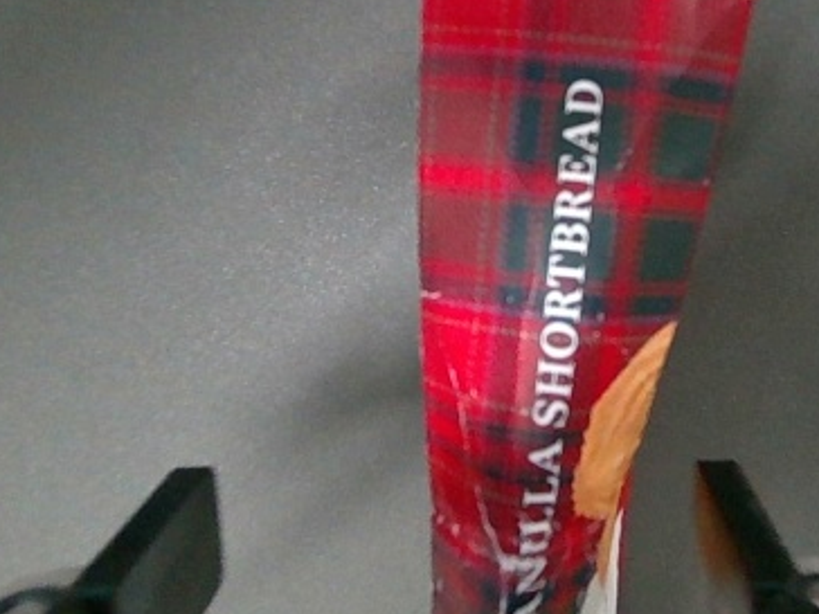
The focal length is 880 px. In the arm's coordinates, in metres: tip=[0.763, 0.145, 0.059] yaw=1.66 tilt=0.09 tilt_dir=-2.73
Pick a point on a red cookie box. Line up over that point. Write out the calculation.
Red cookie box: at (563, 320)
Where the gripper would land: (450, 477)
Offset right in the picture ≈ 0.020 m
Offset up in the picture ≈ 0.043 m
Picture right, in the arm's axes = (cos(yaw), sin(yaw)) = (cos(1.66), sin(1.66)) = (-0.089, 0.996)
Picture up, in the arm's axes = (-sin(yaw), cos(yaw)) = (-0.996, -0.089)
Move = offset right · picture right + offset up · picture up = 0.020 · (-0.089, 0.996) + 0.043 · (-0.996, -0.089) = (-0.045, 0.016) m
Goal = tip + move = (0.763, 0.145) + (-0.045, 0.016) = (0.718, 0.161) m
Length of the move = √((-0.045)² + 0.016²) = 0.048 m
Lined up before moving (within 0.02 m)? 0.048 ≥ 0.02, so no
